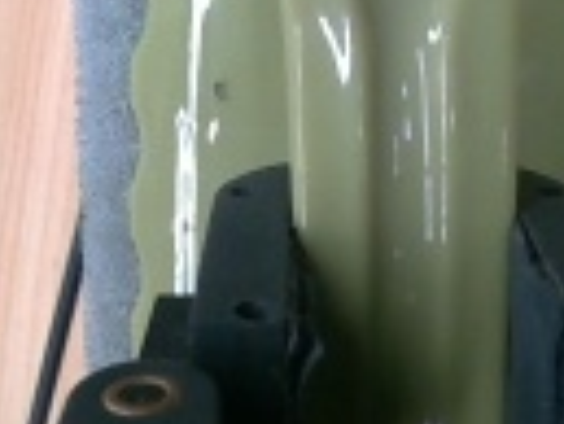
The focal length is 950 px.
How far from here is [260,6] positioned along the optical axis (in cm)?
9.5

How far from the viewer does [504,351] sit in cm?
8.9

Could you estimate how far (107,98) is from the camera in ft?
0.404

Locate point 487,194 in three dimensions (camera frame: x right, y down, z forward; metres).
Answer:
(0.019, -0.002, 0.087)

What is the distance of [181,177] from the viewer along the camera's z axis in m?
0.106

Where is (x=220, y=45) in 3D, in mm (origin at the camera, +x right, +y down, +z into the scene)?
(-6, -17, 98)

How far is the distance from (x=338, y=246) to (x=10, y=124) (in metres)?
0.304

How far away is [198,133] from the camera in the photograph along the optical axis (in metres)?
0.102

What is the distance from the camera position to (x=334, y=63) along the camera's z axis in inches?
3.41

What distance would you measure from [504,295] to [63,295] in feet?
0.946

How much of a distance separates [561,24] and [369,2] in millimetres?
24

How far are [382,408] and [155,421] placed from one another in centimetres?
2.8

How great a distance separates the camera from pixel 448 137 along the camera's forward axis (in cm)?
8.6

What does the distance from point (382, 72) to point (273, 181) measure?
1.6 centimetres

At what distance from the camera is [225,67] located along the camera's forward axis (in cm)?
9.8

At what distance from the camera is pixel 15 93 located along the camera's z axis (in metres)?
0.366

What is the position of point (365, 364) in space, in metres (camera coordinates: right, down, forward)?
(0.008, 0.014, 0.089)
